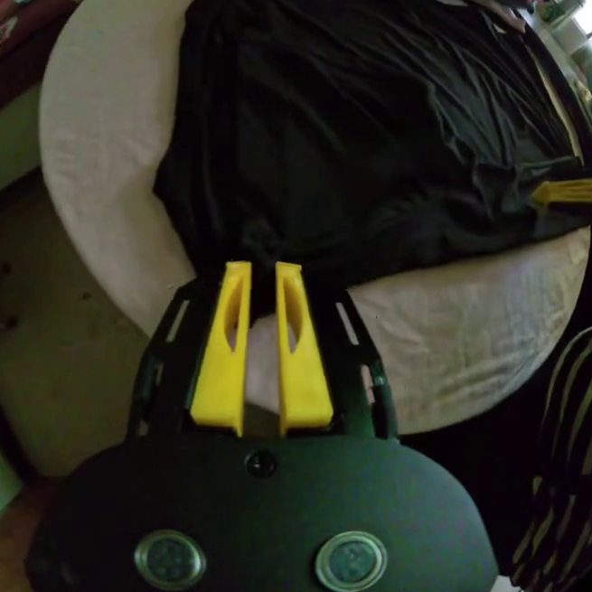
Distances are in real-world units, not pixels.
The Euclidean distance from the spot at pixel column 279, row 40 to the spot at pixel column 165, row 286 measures 0.24 m.
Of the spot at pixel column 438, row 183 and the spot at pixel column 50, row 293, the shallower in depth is the spot at pixel column 438, row 183.
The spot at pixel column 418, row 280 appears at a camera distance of 0.21 m.
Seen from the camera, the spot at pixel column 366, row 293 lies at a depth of 0.20 m.
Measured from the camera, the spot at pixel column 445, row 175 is 0.20 m away.
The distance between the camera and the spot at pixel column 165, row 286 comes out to 0.17 m.
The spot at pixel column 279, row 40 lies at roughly 0.16 m from the camera.
